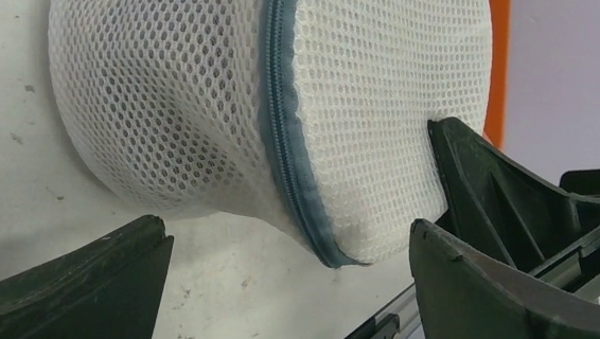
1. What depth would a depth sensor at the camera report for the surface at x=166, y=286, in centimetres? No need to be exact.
26
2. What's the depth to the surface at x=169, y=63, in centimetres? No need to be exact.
14
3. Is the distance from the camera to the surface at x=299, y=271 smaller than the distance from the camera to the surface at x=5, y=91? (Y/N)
N.
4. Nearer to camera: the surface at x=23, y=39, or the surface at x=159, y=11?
surface at x=159, y=11
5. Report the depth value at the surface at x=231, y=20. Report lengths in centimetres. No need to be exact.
13
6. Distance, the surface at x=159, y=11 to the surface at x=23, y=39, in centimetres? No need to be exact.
9
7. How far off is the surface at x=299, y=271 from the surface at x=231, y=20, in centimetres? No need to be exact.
28
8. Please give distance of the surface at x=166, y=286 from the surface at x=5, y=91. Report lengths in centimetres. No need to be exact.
13
